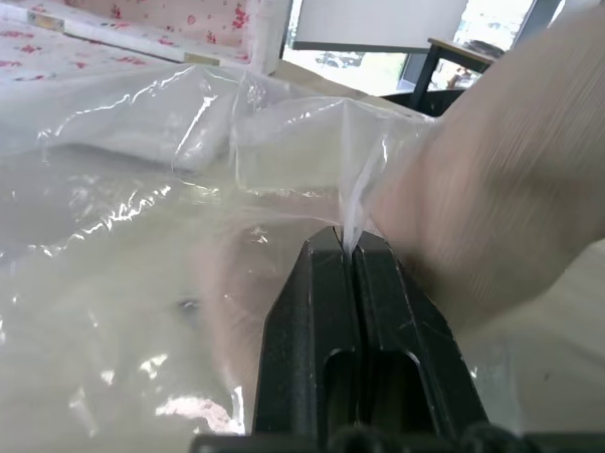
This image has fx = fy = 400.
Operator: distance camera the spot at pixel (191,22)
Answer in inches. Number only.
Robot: 19.5
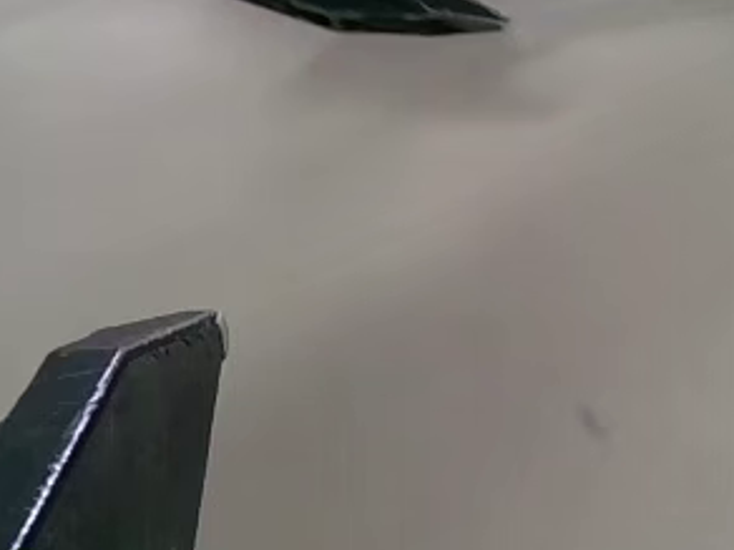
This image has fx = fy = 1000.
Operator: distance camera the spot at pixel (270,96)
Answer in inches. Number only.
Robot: 9.8
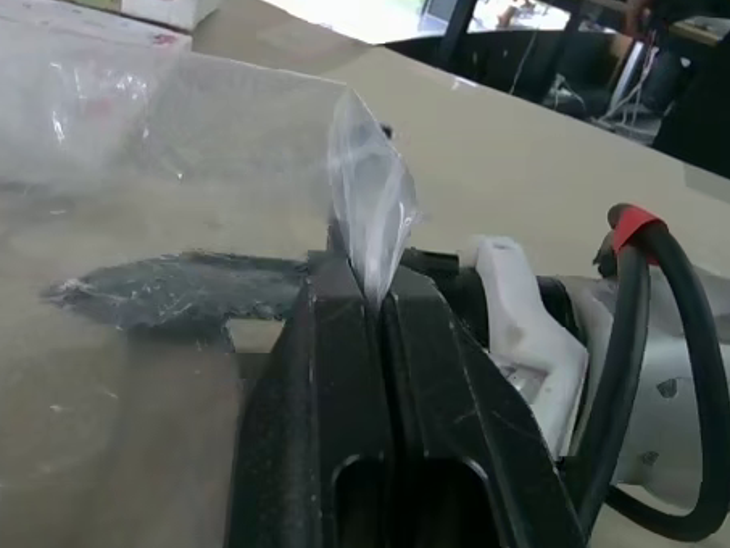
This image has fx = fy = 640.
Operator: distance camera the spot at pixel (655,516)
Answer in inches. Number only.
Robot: 6.6
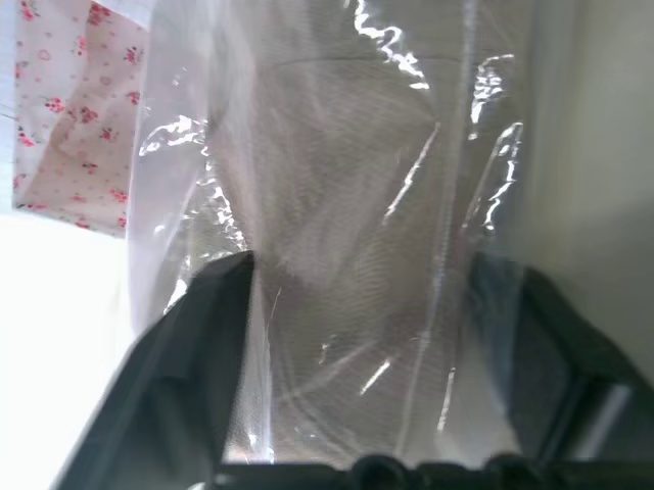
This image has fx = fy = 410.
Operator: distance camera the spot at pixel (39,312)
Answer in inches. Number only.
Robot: 19.4
